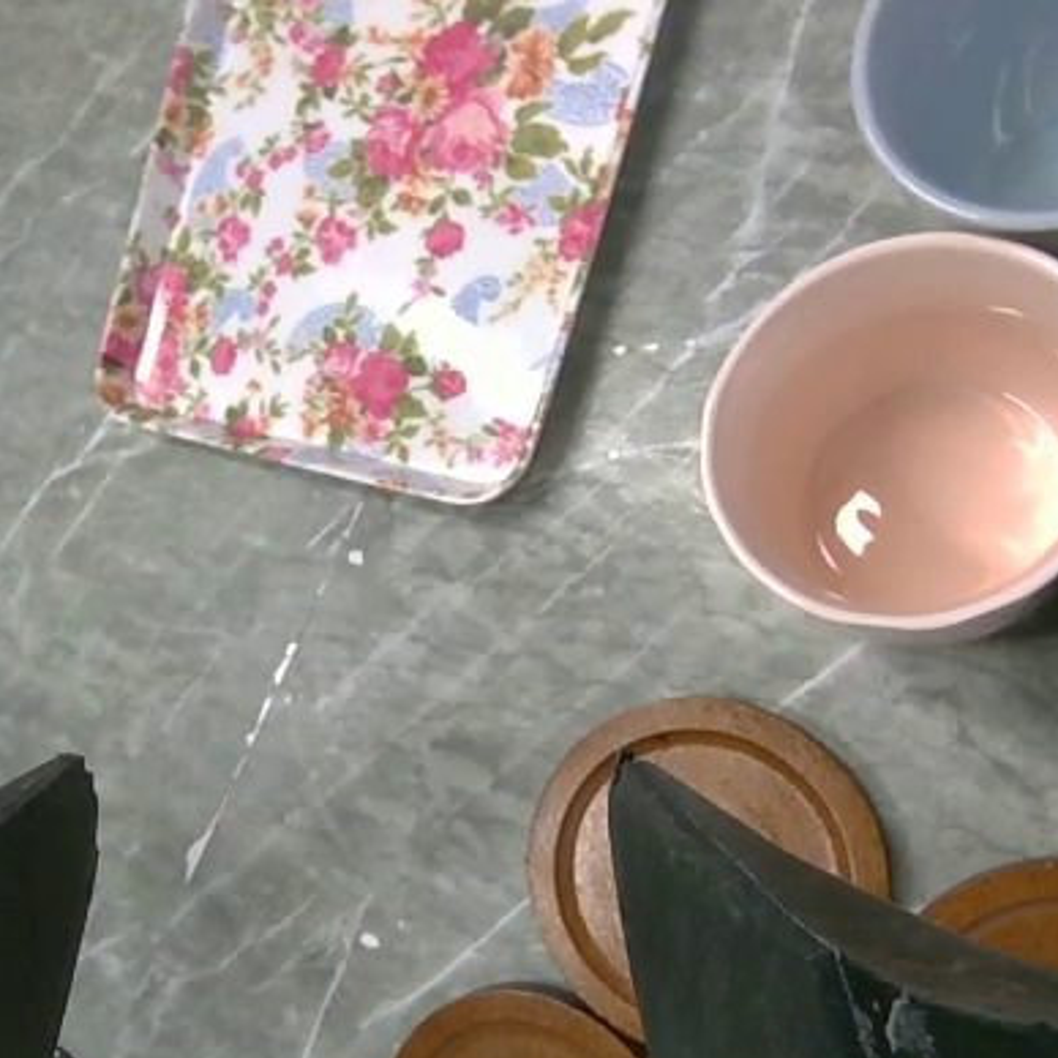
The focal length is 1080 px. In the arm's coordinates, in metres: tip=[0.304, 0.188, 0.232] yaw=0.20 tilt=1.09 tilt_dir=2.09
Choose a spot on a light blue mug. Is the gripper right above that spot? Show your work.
Light blue mug: pixel (1056, 124)
Where the gripper would land: (739, 780)
Gap right in the picture ≈ 0.095 m
Gap up in the picture ≈ 0.167 m
Picture right, in the arm's axes = (cos(yaw), sin(yaw)) = (cos(0.20), sin(0.20)) = (0.980, 0.199)
Picture up, in the arm's axes = (-sin(yaw), cos(yaw)) = (-0.199, 0.980)
Move = gap right × picture right + gap up × picture up = 0.095 × (0.980, 0.199) + 0.167 × (-0.199, 0.980) = (0.060, 0.183) m
Target = tip + move = (0.304, 0.188) + (0.060, 0.183) = (0.364, 0.371) m
Distance to move = √(0.060² + 0.183²) = 0.193 m
Lined up (within 0.02 m)? 0.193 ≥ 0.02, so no
